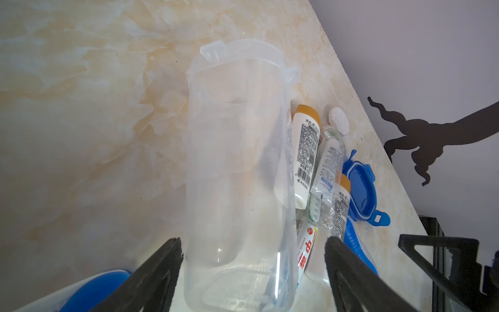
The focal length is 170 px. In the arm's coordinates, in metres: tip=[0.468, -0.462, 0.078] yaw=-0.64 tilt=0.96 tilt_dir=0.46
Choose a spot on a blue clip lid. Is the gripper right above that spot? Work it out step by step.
Blue clip lid: pixel (362, 210)
Going straight down, the gripper lands at: (212, 238)
Gap right in the image ≈ 0.259 m
Gap up in the image ≈ 0.023 m
Image right, in the arm's axes = (cos(yaw), sin(yaw)) = (cos(-0.64), sin(-0.64)) = (0.802, -0.597)
Image up, in the arm's axes = (-sin(yaw), cos(yaw)) = (0.597, 0.802)
Move = gap right * image right + gap up * image up = 0.259 * (0.802, -0.597) + 0.023 * (0.597, 0.802) = (0.221, -0.136) m
Goal = tip + move = (0.468, -0.462) + (0.221, -0.136) = (0.689, -0.598) m
Distance to move = sqrt(0.221^2 + (-0.136)^2) = 0.259 m
Lined up (within 0.02 m)? 0.259 >= 0.02, so no
